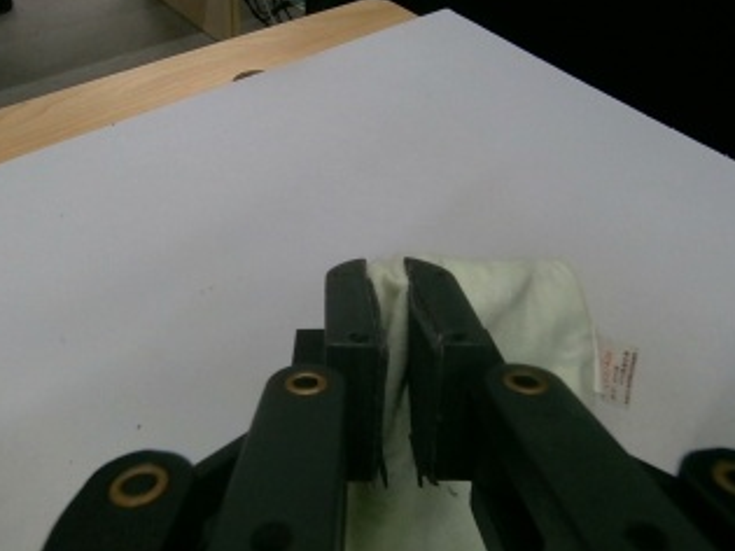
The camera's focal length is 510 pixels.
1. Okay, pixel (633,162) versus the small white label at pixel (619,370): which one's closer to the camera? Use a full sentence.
Comparing how far pixel (633,162) and the small white label at pixel (619,370) are from the camera, the nearer is the small white label at pixel (619,370).
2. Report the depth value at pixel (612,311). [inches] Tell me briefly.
In this image, the depth of pixel (612,311) is roughly 12.8in.
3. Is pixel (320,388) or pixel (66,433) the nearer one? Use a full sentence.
From the camera's viewpoint, the closer of pixel (320,388) and pixel (66,433) is pixel (320,388).
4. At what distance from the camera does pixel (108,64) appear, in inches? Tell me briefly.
Looking through the camera, pixel (108,64) is about 55.9in away.
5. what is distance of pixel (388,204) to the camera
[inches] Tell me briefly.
The estimated depth of pixel (388,204) from the camera is 13.9in.
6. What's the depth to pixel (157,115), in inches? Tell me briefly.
Looking through the camera, pixel (157,115) is about 14.9in away.
